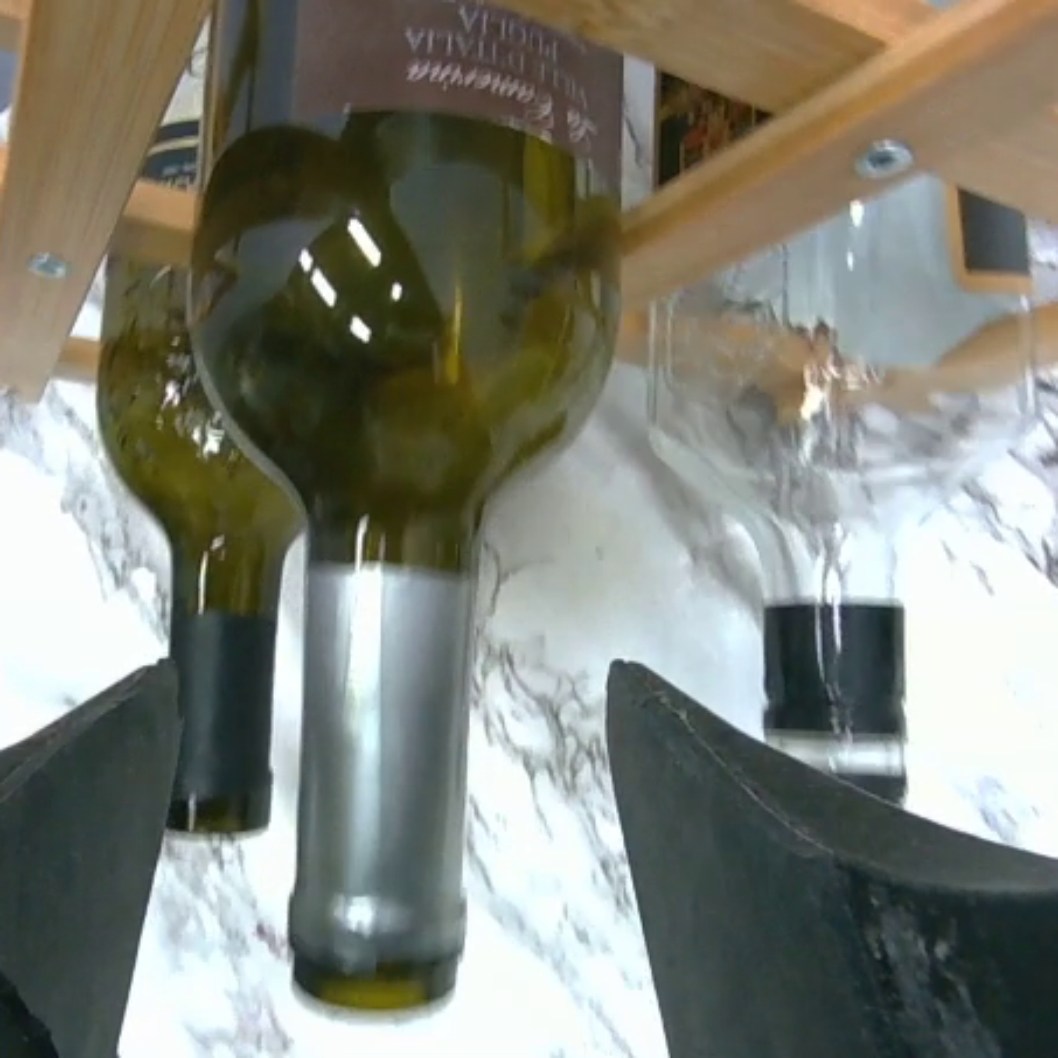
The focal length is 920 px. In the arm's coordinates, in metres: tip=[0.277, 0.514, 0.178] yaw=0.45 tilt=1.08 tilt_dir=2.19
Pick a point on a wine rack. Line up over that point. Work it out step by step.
Wine rack: pixel (986, 87)
Where the gripper would land: (389, 687)
Offset right in the picture ≈ 0.091 m
Offset up in the picture ≈ 0.075 m
Picture right, in the arm's axes = (cos(yaw), sin(yaw)) = (cos(0.45), sin(0.45)) = (0.900, 0.435)
Picture up, in the arm's axes = (-sin(yaw), cos(yaw)) = (-0.435, 0.900)
Move = offset right * picture right + offset up * picture up = 0.091 * (0.900, 0.435) + 0.075 * (-0.435, 0.900) = (0.049, 0.107) m
Goal = tip + move = (0.277, 0.514) + (0.049, 0.107) = (0.326, 0.621) m
Length of the move = sqrt(0.049^2 + 0.107^2) = 0.118 m
Lined up before the move (within 0.02 m)? 0.118 >= 0.02, so no
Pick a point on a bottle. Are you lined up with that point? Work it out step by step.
Bottle: pixel (405, 290)
Where the gripper would land: (389, 687)
Offset right in the picture ≈ 0.013 m
Offset up in the picture ≈ 0.055 m
Picture right, in the arm's axes = (cos(yaw), sin(yaw)) = (cos(0.45), sin(0.45)) = (0.900, 0.435)
Picture up, in the arm's axes = (-sin(yaw), cos(yaw)) = (-0.435, 0.900)
Move = offset right * picture right + offset up * picture up = 0.013 * (0.900, 0.435) + 0.055 * (-0.435, 0.900) = (-0.012, 0.055) m
Goal = tip + move = (0.277, 0.514) + (-0.012, 0.055) = (0.265, 0.569) m
Length of the move = sqrt((-0.012)^2 + 0.055^2) = 0.056 m
Lined up (within 0.02 m)? 0.056 >= 0.02, so no
